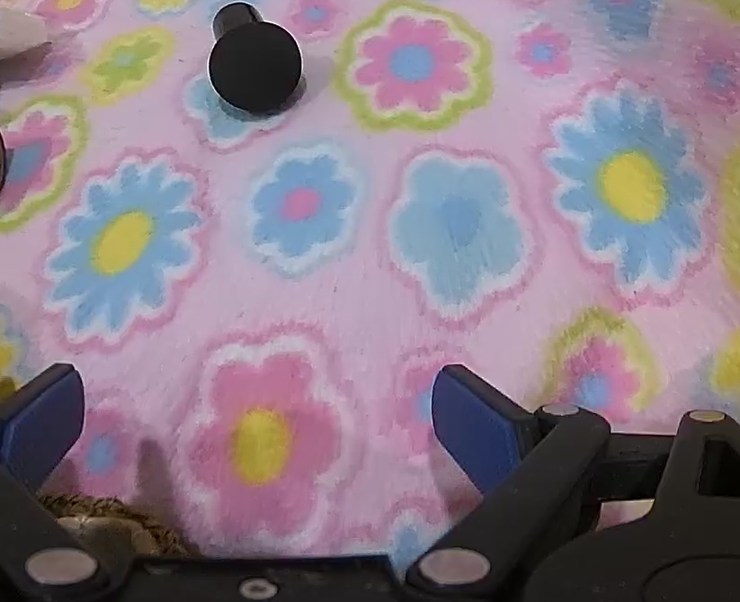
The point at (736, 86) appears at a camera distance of 0.18 m.
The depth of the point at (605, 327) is 0.21 m.
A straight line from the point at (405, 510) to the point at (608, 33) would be 0.19 m long.
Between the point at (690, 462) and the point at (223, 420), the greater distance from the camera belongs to the point at (223, 420).
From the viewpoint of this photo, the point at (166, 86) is 0.28 m away.
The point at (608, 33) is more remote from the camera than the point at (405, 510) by 0.04 m.
